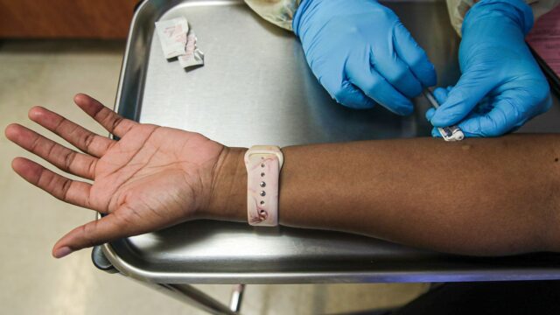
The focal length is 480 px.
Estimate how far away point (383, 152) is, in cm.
37.7
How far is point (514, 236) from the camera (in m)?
0.346
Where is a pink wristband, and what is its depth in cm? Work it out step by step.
Position in the image: (262, 185)
Opposite edges: (262, 226), (263, 145)
Size in the image = √((263 - 262)² + (226 - 145)²) = 81 px
True size ≈ 6.2 cm
Distance = focal length × true size / size in the image = 480 × 6.2 / 81 = 36.7 cm
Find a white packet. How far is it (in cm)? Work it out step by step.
Position in the image: (172, 36)
Opposite edges: (172, 57), (173, 18)
Size in the image = √((173 - 172)² + (57 - 18)²) = 39 px
True size ≈ 3.6 cm
Distance = focal length × true size / size in the image = 480 × 3.6 / 39 = 44.3 cm
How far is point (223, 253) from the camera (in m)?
0.380
